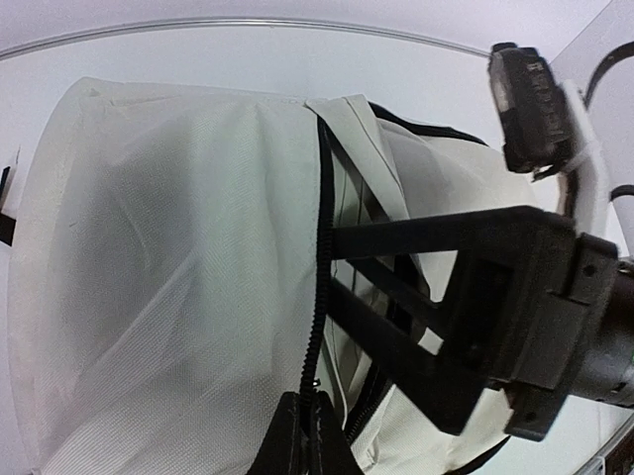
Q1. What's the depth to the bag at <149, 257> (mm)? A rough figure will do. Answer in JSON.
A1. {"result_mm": 160}

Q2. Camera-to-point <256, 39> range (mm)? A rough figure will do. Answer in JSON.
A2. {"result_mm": 401}

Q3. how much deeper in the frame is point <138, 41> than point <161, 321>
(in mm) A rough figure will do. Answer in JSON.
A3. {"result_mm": 214}

